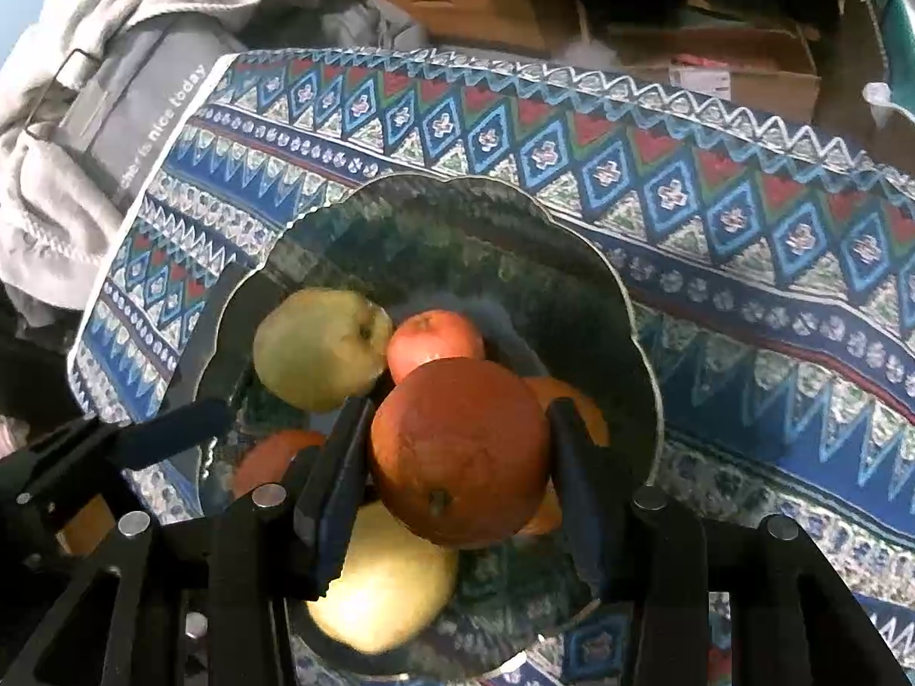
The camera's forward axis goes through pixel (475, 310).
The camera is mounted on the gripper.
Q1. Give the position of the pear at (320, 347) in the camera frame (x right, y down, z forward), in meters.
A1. (-0.063, 0.025, 0.208)

